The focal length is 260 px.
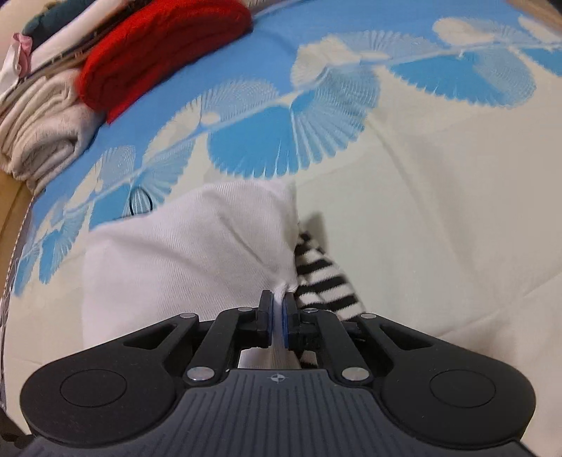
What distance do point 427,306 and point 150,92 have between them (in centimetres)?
86.0

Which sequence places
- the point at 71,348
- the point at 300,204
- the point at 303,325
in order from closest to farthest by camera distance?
the point at 303,325
the point at 300,204
the point at 71,348

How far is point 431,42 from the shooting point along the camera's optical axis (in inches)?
11.84

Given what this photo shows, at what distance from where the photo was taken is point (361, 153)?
0.819 ft

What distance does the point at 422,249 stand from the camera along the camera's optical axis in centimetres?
18.6

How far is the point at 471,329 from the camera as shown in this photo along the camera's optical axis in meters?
0.14

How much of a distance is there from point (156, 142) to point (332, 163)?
37.1 cm

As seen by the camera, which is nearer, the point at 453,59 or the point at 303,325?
the point at 303,325

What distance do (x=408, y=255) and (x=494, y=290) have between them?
79mm

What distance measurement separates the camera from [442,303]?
16.1 centimetres

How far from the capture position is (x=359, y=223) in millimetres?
217

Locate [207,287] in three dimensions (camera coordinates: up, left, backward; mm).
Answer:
(-30, 42, -148)

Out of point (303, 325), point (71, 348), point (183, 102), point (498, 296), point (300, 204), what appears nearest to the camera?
point (303, 325)

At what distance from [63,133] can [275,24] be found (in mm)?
759

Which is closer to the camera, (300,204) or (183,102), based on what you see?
(300,204)

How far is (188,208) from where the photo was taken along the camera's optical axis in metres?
0.16

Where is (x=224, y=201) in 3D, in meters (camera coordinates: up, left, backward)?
(0.021, 0.033, -0.158)

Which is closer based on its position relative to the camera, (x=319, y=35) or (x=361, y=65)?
(x=361, y=65)

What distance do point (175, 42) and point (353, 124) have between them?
63.3 centimetres

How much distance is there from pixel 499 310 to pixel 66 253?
2.253ft

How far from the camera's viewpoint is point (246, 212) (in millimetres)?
157

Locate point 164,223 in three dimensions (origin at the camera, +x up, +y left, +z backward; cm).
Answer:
(0.8, 7.3, -15.7)

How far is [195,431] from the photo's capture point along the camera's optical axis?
0.123 feet
